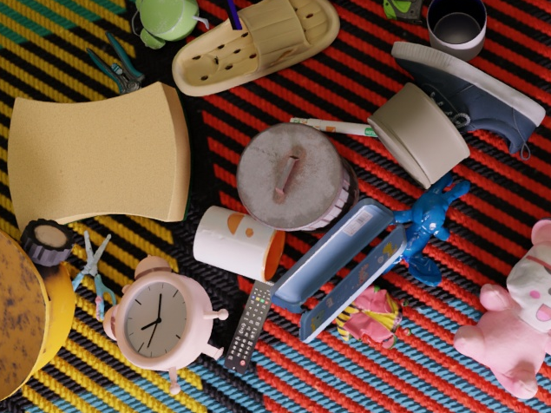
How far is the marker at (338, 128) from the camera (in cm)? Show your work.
Edges: (289, 121), (374, 131)
True span parallel to the image plane ≈ 12.3 cm
Span in the image = √((374 − 289)² + (131 − 121)²) = 86 px
Focal length ≈ 800 px
Distance = focal length × true span ÷ span in the image = 800 × 12.3 ÷ 86 = 114.4 cm
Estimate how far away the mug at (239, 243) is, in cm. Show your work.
Edges: (197, 227), (281, 257)
True span parallel to the image plane ≈ 12.3 cm
Span in the image = √((281 − 197)² + (257 − 227)²) = 89 px
Distance = focal length × true span ÷ span in the image = 800 × 12.3 ÷ 89 = 110.6 cm
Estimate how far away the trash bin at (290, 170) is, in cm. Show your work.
Edges: (235, 176), (356, 177)
True span parallel to the image plane ≈ 15.6 cm
Span in the image = √((356 − 235)² + (177 − 176)²) = 121 px
Distance = focal length × true span ÷ span in the image = 800 × 15.6 ÷ 121 = 103.1 cm
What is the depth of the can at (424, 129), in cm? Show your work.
Edges: (388, 99), (450, 170)
True span parallel to the image plane ≈ 12.5 cm
Span in the image = √((450 − 388)² + (170 − 99)²) = 94 px
Distance = focal length × true span ÷ span in the image = 800 × 12.5 ÷ 94 = 106.4 cm
